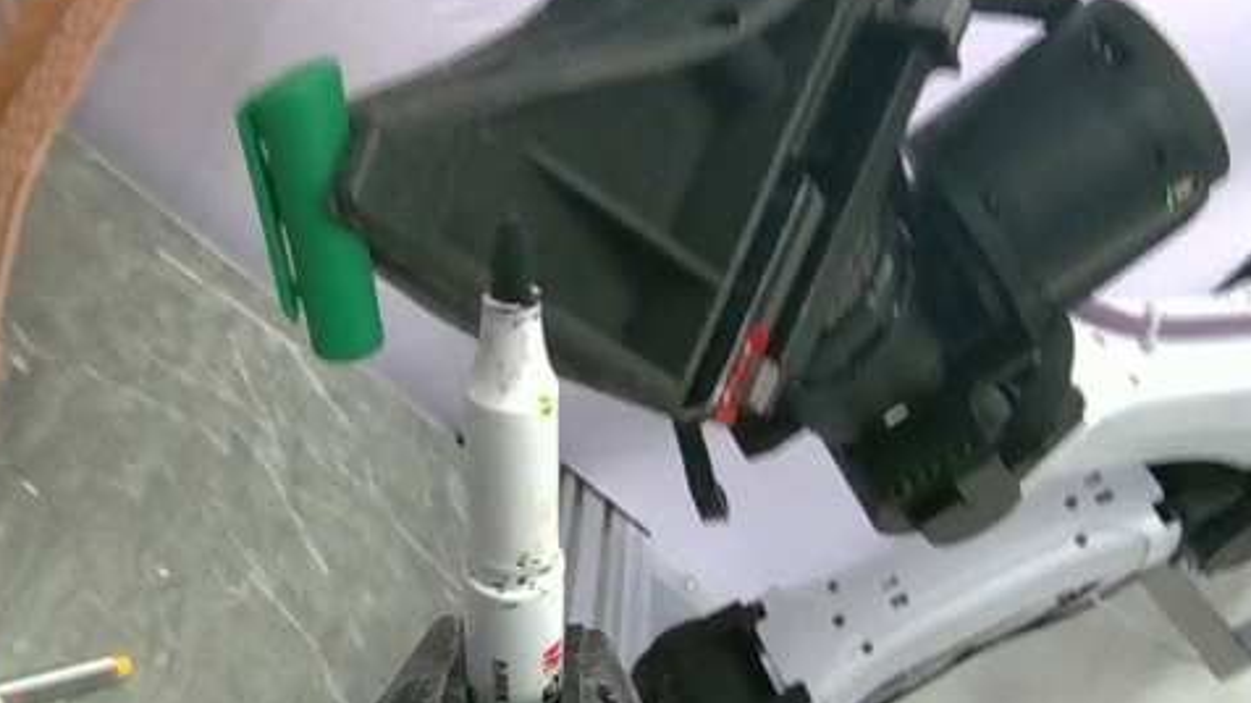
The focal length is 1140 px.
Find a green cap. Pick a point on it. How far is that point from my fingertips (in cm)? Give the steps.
Where the fingertips would meet: at (530, 647), depth ~ 14.9 cm
Green cap: at (297, 111), depth ~ 14.8 cm
Forward = object depth - fingertip depth = 14.8 - 14.9 = -0.1 cm
Right of the fingertips ~ -3.0 cm
Down from the fingertips ~ -7.0 cm
Straight-line distance = sqrt(forward**2 + right**2 + down**2) = sqrt((-0.1)**2 + (-3.0)**2 + (-7.0)**2) = 7.6 cm
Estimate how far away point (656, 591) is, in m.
0.84
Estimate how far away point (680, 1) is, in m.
0.20
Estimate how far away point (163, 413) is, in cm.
58.4
